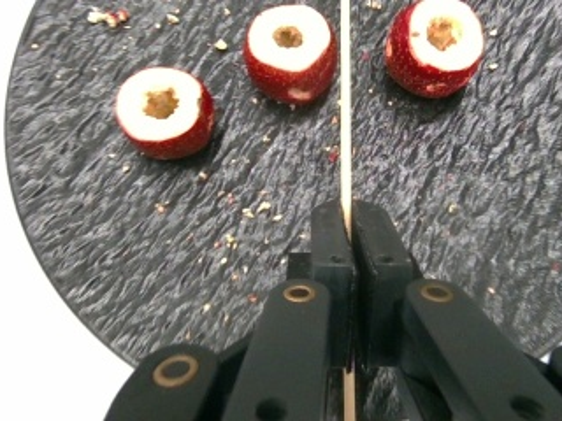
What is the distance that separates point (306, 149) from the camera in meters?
0.133

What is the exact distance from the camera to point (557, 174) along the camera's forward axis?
0.381 ft

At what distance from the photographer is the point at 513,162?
12.1cm

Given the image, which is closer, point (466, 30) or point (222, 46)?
point (466, 30)

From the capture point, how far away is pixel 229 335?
113 mm

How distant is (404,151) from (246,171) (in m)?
0.055

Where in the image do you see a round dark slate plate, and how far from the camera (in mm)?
(503, 218), 117 mm

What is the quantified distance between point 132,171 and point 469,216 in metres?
0.112

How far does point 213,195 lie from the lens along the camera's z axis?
0.130 metres

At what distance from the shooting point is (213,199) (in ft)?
0.424

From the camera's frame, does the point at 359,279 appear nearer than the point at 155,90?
Yes

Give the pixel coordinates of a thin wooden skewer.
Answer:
[346,106]

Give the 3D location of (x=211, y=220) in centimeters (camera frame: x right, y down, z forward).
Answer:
(-2.3, 0.3, 12.7)

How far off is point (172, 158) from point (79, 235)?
3.7 cm

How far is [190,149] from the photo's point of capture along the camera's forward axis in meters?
0.125

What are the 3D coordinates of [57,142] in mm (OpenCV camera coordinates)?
(-73, -22, 129)

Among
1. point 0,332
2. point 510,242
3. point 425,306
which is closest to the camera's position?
point 425,306

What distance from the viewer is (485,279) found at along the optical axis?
11.1 centimetres

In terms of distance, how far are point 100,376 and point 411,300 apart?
0.112 meters
